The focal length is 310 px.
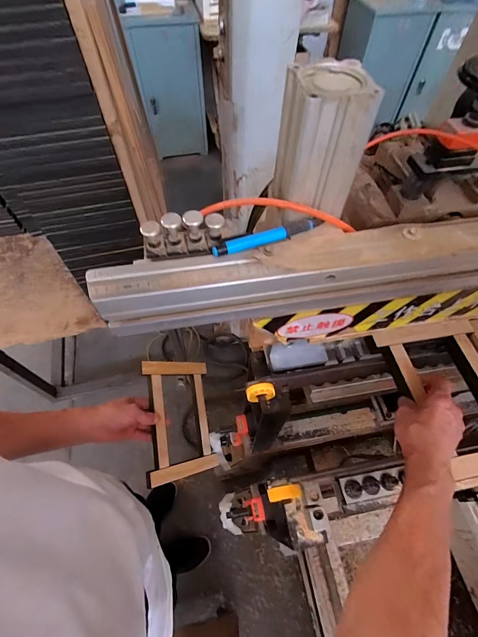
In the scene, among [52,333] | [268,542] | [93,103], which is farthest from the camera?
[268,542]

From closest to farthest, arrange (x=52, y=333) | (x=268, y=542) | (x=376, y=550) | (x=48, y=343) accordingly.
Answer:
(x=376, y=550), (x=52, y=333), (x=268, y=542), (x=48, y=343)

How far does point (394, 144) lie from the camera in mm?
812

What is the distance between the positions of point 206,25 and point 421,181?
231.4 centimetres

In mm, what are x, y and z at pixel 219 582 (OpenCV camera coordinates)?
(-75, 1038, 1153)

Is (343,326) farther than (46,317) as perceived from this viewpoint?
No

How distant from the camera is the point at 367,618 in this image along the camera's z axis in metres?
0.252

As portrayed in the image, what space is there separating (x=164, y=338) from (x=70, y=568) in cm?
155.8

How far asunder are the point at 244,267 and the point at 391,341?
34.1cm

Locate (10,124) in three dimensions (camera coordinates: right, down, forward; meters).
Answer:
(-0.349, -0.295, 0.487)

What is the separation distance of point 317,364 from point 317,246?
0.270 metres

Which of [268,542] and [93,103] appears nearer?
[93,103]

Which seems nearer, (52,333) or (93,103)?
(93,103)

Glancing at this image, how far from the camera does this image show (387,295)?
0.395m

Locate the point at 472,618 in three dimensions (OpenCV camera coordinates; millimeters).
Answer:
(930, 1193, 1164)

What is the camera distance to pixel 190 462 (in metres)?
0.631

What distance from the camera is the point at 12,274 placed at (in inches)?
42.72

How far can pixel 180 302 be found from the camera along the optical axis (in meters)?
0.330

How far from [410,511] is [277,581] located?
3.774 feet

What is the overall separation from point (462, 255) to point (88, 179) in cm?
60.3

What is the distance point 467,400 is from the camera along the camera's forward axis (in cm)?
100.5

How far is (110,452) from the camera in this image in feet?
4.624

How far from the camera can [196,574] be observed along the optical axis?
117.2 centimetres
